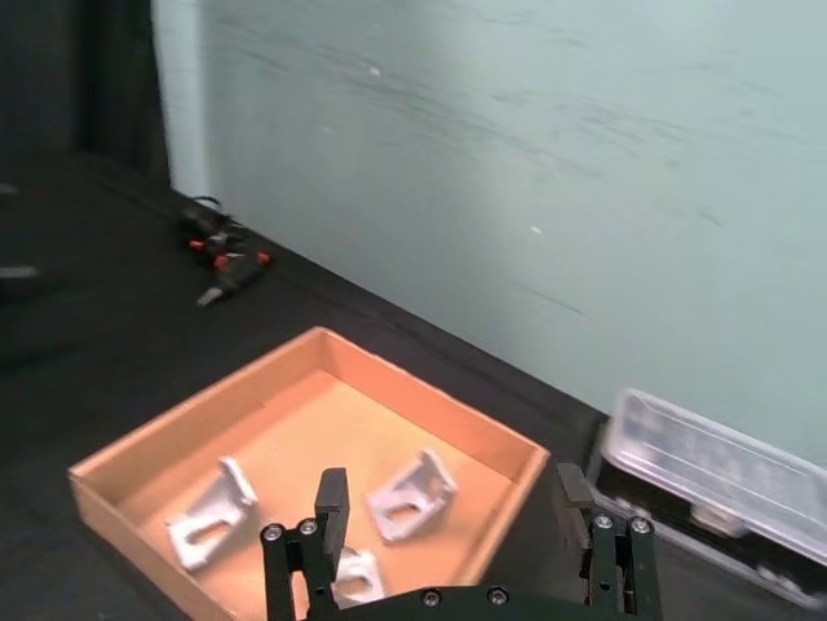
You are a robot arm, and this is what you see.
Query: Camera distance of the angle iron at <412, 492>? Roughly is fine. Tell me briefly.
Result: About 33 centimeters.
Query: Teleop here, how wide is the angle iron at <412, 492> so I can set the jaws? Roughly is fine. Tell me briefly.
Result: Roughly 4 centimeters.
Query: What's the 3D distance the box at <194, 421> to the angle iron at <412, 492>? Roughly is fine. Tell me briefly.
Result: Around 15 centimeters, point to point.
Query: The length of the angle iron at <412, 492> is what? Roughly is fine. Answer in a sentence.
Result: I'd say 5 centimeters.
